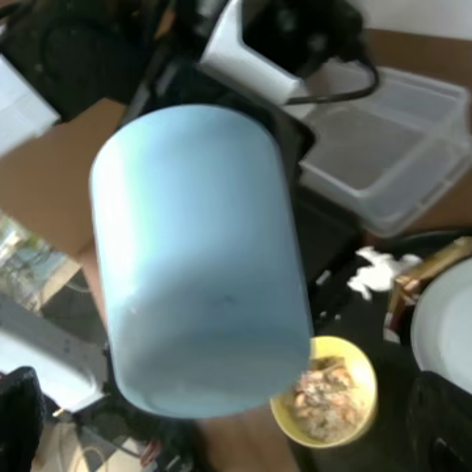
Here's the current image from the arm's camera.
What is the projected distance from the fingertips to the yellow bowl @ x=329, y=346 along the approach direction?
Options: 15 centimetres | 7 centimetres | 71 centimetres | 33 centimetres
33 centimetres
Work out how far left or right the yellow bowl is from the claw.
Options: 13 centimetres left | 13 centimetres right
13 centimetres right
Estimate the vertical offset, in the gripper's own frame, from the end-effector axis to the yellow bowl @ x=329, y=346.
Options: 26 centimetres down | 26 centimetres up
26 centimetres down
